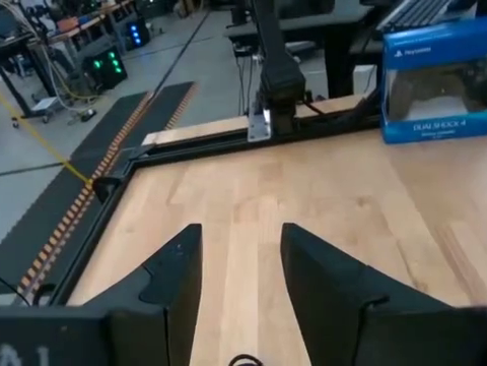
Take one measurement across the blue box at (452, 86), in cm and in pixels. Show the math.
Actual size ≈ 19.1 cm
Opposite edges: (447, 23), (457, 137)
Apparent size = √((457 − 447)² + (137 − 23)²) = 114 px
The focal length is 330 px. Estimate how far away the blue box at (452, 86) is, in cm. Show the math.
Depth = focal length × actual size ÷ apparent size = 330 × 19.1 ÷ 114 = 55.3 cm
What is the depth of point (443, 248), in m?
0.41
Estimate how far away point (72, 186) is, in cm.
260.0
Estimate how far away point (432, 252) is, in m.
0.41
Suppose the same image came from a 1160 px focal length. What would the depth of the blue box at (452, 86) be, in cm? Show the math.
Depth = focal length × actual size ÷ apparent size = 1160 × 19.1 ÷ 114 = 194.4 cm
